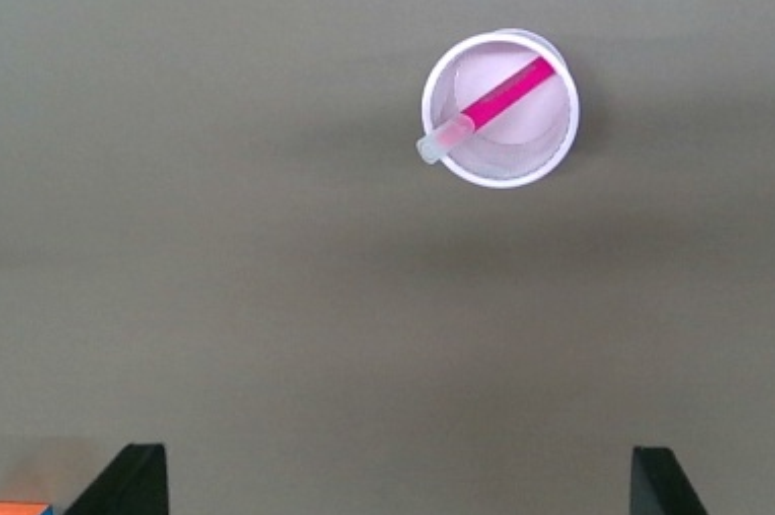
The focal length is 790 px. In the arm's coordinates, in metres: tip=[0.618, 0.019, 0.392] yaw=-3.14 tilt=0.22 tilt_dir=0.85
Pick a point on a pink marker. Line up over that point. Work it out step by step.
Pink marker: pixel (453, 132)
Where the gripper would land: (521, 114)
Gap right in the picture: about -0.034 m
Gap up in the picture: about 0.006 m (measured in the arm's xy plane; from this camera angle, the point appears below the landing spot)
Picture right, in the arm's axes = (cos(yaw), sin(yaw)) = (cos(-3.14), sin(-3.14)) = (-1.000, -0.002)
Picture up, in the arm's axes = (-sin(yaw), cos(yaw)) = (0.002, -1.000)
Move = gap right * picture right + gap up * picture up = -0.034 * (-1.000, -0.002) + 0.006 * (0.002, -1.000) = (0.034, -0.006) m
New position = tip + move = (0.618, 0.019) + (0.034, -0.006) = (0.652, 0.013) m
Length of the move = sqrt(0.034^2 + (-0.006)^2) = 0.035 m
Lined up already (within 0.02 m)? 0.035 >= 0.02, so no
